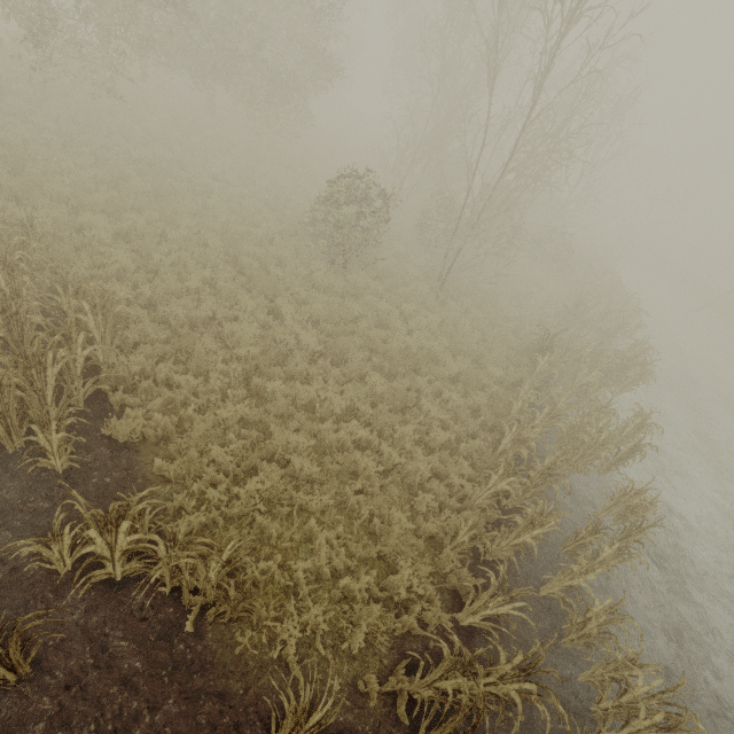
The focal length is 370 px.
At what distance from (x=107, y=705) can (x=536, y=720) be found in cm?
548

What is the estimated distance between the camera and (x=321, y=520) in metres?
6.16

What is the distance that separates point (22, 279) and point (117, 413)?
2.63 m

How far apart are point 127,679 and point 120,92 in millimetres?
23293

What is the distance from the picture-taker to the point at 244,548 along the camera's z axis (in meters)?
5.33

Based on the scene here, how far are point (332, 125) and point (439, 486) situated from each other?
34587 mm

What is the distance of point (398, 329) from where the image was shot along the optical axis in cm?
1126

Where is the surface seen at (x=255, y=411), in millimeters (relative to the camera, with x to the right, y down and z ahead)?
(-2091, 826, 6863)

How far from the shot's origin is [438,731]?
403 centimetres

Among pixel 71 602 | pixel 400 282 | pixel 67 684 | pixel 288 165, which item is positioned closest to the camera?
pixel 67 684

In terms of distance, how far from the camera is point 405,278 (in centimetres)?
1425

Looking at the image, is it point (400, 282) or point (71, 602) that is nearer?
point (71, 602)

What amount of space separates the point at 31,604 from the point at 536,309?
17902 mm

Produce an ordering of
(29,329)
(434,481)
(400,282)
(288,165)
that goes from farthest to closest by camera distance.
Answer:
(288,165) > (400,282) > (434,481) > (29,329)

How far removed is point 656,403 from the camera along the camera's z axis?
606 inches

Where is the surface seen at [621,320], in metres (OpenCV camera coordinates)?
(12.05, -2.20, 17.41)

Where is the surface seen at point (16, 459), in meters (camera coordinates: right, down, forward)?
(-4.96, 1.31, 5.20)

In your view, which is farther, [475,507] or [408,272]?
[408,272]

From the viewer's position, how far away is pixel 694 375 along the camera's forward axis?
20250mm

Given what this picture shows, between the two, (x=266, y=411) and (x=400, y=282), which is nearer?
(x=266, y=411)

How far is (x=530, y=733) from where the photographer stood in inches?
199

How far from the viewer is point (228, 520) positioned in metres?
5.62

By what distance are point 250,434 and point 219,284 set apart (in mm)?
4664
